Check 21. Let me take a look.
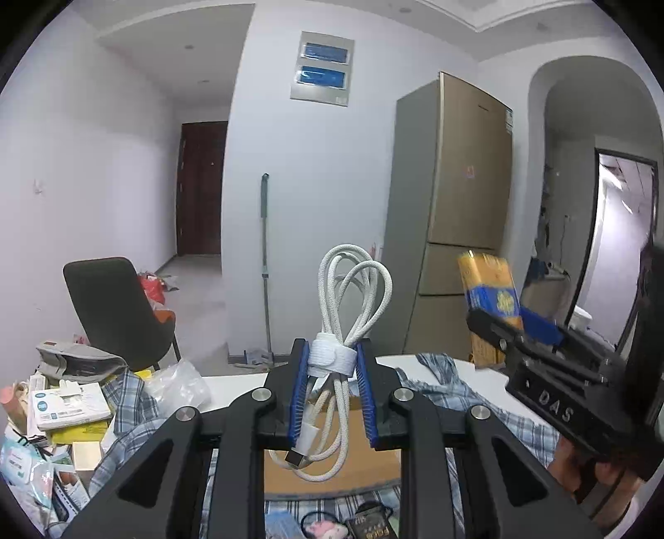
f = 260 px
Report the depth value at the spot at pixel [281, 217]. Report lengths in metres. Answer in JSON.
{"value_m": 1.33}
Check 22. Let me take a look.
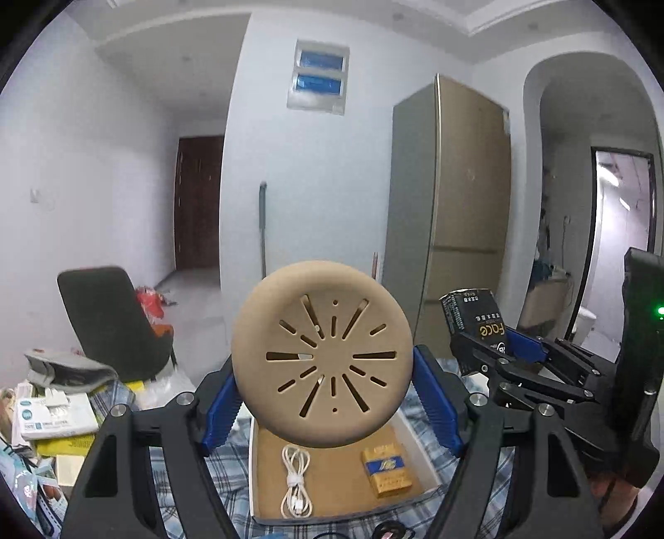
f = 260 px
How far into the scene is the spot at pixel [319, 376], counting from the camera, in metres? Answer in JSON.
{"value_m": 0.09}
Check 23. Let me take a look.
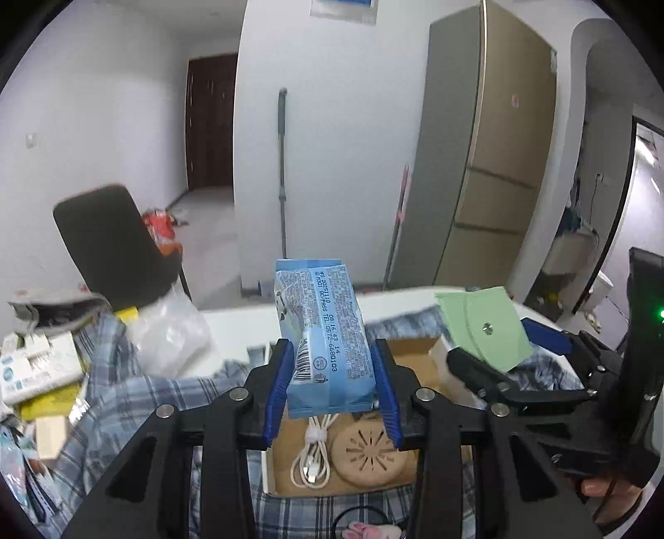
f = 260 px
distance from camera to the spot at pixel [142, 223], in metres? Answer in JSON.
{"value_m": 0.67}
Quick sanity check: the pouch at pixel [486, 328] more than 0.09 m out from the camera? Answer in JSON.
{"value": true}
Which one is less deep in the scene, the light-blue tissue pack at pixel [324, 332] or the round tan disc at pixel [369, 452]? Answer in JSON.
{"value": "light-blue tissue pack"}
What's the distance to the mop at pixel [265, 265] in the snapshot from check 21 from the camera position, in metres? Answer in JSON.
{"value_m": 1.37}
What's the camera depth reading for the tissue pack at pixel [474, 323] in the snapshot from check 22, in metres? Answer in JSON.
{"value_m": 0.16}
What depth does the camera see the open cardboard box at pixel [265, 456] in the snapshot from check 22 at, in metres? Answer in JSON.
{"value_m": 0.30}
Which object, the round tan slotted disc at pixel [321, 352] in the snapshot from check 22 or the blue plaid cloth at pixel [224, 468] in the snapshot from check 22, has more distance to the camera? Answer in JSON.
{"value": "blue plaid cloth"}
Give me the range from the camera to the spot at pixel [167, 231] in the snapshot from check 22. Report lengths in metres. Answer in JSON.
{"value_m": 3.15}
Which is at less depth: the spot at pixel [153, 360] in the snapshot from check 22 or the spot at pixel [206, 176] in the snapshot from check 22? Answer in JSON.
{"value": "spot at pixel [153, 360] in the snapshot from check 22"}
